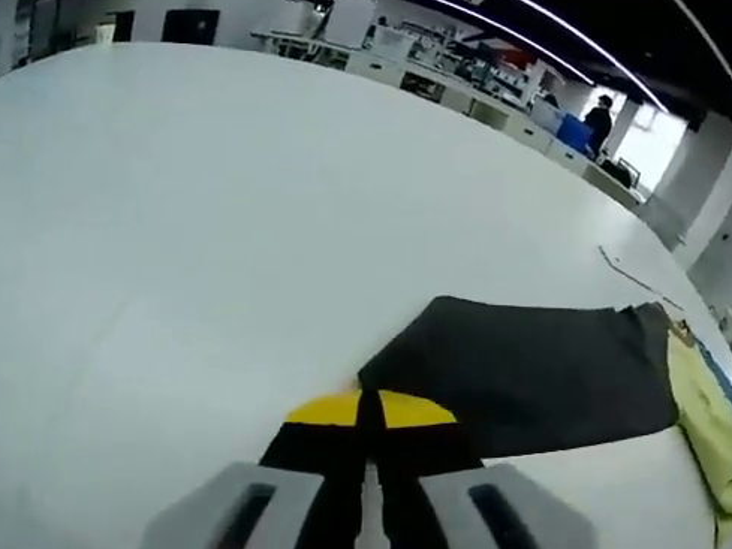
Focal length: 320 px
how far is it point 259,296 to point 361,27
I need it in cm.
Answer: About 215.8 cm.
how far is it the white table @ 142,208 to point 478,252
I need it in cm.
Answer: About 23.9 cm.
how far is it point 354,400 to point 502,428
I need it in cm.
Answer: About 7.8 cm.
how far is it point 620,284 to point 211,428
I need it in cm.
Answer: About 43.5 cm.
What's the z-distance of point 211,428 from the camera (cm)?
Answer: About 9.3 cm.
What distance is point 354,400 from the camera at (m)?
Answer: About 0.104 m.
